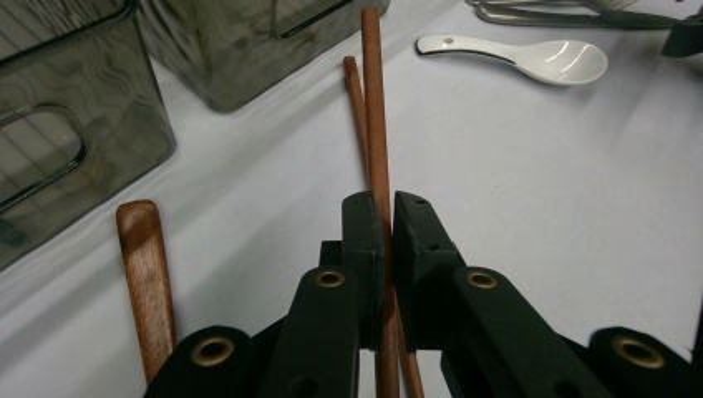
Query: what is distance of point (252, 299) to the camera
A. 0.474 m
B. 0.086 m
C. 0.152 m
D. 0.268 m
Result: C
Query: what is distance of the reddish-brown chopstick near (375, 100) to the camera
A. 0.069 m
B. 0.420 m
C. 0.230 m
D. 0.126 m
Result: D
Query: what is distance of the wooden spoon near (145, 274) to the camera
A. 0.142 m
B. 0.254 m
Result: A
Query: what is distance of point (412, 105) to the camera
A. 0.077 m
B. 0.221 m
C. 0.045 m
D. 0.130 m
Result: B
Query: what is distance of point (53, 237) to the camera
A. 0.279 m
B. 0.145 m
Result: B
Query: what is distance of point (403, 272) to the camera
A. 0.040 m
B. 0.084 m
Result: B
